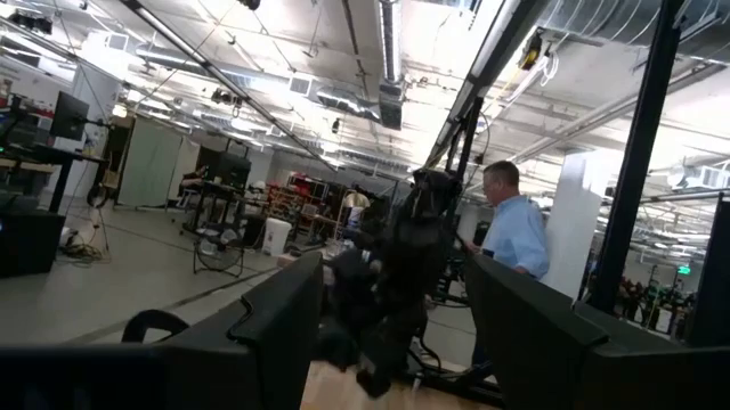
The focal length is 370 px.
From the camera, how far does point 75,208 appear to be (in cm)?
420.8

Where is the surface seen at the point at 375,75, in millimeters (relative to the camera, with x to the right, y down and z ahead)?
(95, -1559, 4336)

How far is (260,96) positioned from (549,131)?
3932 mm

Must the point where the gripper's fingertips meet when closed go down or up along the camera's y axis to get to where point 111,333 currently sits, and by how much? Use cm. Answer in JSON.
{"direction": "down", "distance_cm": 73.3}

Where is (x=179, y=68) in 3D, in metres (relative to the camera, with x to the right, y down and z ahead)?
(-2.529, -1.877, 4.933)

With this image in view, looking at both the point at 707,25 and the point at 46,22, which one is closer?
the point at 707,25

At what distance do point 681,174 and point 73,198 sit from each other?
22.710 ft

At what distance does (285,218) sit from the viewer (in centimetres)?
524.7

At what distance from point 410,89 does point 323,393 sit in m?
4.074

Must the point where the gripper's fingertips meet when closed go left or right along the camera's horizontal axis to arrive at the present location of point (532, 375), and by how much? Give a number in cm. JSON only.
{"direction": "right", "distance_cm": 2.3}

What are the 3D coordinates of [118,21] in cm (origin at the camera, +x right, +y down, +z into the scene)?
(-315.4, -236.9, 461.8)

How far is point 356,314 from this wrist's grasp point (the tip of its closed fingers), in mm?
314

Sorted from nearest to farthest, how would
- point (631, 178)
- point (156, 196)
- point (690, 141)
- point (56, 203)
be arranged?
point (631, 178) → point (56, 203) → point (690, 141) → point (156, 196)

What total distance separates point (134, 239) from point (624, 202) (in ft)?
16.217

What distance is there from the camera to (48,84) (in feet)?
14.863

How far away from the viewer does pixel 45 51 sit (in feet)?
14.685

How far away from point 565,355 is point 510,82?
384.9cm

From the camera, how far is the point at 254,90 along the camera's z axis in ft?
16.954

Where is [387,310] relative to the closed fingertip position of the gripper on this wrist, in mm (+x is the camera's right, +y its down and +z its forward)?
(12, 97, 312)

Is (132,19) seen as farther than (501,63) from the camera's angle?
Yes

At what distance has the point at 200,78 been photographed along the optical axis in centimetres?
519.9

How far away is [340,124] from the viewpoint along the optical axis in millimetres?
5575

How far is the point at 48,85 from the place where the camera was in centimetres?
453.4

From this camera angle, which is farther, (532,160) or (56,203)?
(532,160)

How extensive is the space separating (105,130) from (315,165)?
8.805ft

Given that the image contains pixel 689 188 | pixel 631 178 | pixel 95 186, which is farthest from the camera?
pixel 95 186

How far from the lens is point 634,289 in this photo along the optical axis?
4.633 metres
